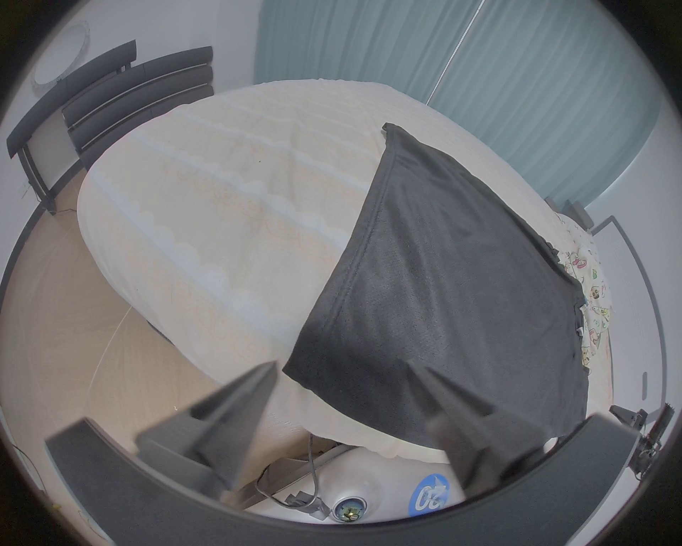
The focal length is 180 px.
sensor-to-point x=435, y=284 distance (mm)	132
sensor-to-point x=345, y=324 distance (mm)	106
sensor-to-point x=184, y=350 distance (mm)	88
sensor-to-point x=467, y=347 distance (mm)	115
